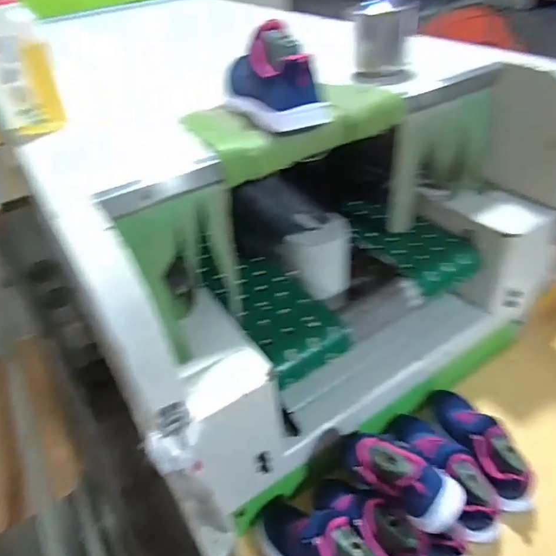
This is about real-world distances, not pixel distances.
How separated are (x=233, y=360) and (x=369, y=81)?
1.490 ft

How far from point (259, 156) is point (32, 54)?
12.88 inches

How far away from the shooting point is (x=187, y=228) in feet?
1.733

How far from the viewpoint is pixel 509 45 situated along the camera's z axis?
111.4 cm

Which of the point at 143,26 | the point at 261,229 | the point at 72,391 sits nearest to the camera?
the point at 261,229

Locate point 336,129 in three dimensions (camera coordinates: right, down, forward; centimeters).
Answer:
(7.2, -18.5, 56.5)

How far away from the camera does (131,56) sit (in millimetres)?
983

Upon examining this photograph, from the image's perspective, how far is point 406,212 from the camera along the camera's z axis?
0.768 metres

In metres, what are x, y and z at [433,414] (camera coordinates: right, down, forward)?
(0.264, 0.232, 0.781)

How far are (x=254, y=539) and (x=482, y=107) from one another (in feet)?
2.374

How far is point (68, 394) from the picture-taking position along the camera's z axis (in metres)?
1.180

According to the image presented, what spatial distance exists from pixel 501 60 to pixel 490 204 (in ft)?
0.735

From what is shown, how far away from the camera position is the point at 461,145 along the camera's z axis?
0.744m

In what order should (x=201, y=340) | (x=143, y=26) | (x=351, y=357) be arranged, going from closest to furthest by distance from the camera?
(x=201, y=340) → (x=351, y=357) → (x=143, y=26)

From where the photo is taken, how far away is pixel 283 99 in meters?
0.514

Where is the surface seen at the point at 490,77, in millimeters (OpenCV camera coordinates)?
(319, -302, 683)

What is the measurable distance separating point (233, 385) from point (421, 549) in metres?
0.297

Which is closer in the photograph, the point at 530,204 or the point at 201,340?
the point at 201,340

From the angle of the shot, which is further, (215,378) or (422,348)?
(422,348)

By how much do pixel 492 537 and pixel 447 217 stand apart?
469mm

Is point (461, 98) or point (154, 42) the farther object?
point (154, 42)

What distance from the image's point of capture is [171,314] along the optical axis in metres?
0.554

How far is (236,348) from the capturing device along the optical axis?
56.9 centimetres
